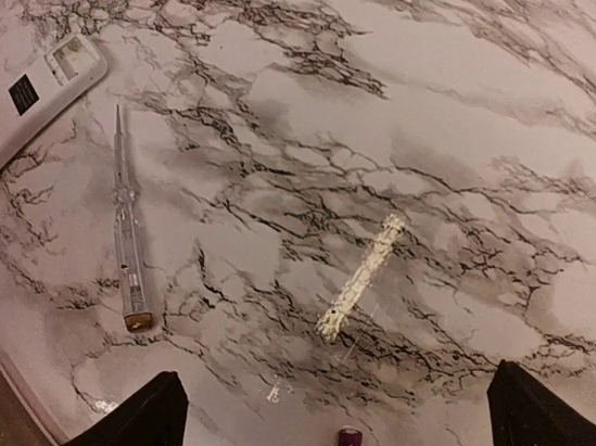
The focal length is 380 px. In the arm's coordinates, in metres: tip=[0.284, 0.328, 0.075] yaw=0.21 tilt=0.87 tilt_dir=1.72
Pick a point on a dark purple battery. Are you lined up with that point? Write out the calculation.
Dark purple battery: pixel (350, 443)
Going straight down, the gripper lands at: (325, 378)
Offset right in the image ≈ 0.009 m
Offset up in the image ≈ -0.029 m
Image right, in the arm's axes = (cos(yaw), sin(yaw)) = (cos(0.21), sin(0.21)) = (0.978, 0.208)
Image up, in the arm's axes = (-sin(yaw), cos(yaw)) = (-0.208, 0.978)
Move = offset right × image right + offset up × image up = 0.009 × (0.978, 0.208) + (-0.029) × (-0.208, 0.978) = (0.015, -0.026) m
Goal = tip + move = (0.284, 0.328) + (0.015, -0.026) = (0.299, 0.302) m
Distance to move = √(0.015² + (-0.026)²) = 0.030 m
Lined up (within 0.02 m)? 0.030 ≥ 0.02, so no
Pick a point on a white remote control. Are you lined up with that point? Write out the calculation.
White remote control: pixel (26, 104)
Going straight down, the gripper lands at: (325, 378)
Offset right in the image ≈ -0.194 m
Offset up in the image ≈ 0.141 m
Image right, in the arm's axes = (cos(yaw), sin(yaw)) = (cos(0.21), sin(0.21)) = (0.978, 0.208)
Image up, in the arm's axes = (-sin(yaw), cos(yaw)) = (-0.208, 0.978)
Move = offset right × image right + offset up × image up = -0.194 × (0.978, 0.208) + 0.141 × (-0.208, 0.978) = (-0.219, 0.098) m
Goal = tip + move = (0.284, 0.328) + (-0.219, 0.098) = (0.065, 0.426) m
Distance to move = √((-0.219)² + 0.098²) = 0.240 m
Lined up (within 0.02 m)? 0.240 ≥ 0.02, so no
